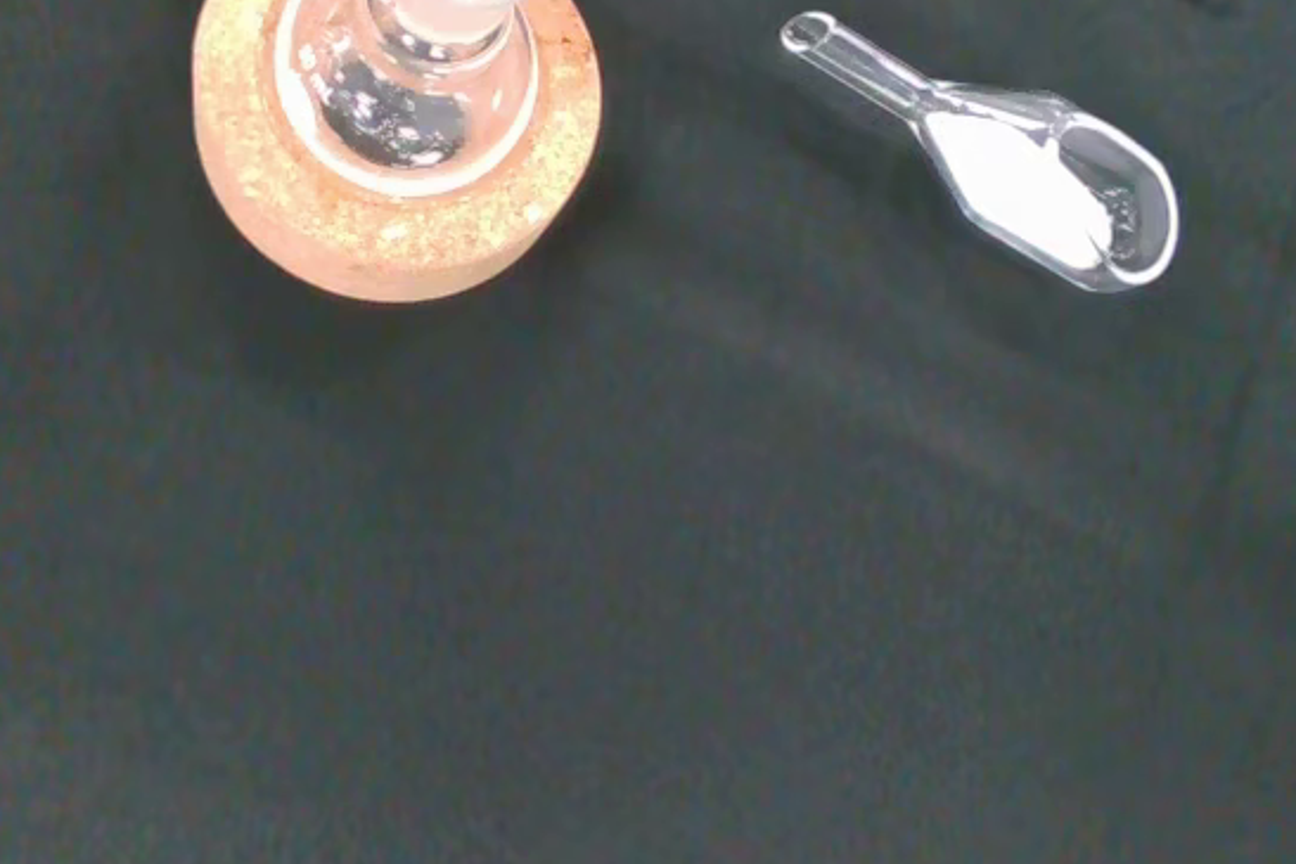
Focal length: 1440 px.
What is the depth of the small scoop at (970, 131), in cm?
34.6
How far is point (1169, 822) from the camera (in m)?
0.33
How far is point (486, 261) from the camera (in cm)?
29.1
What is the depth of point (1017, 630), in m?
0.33
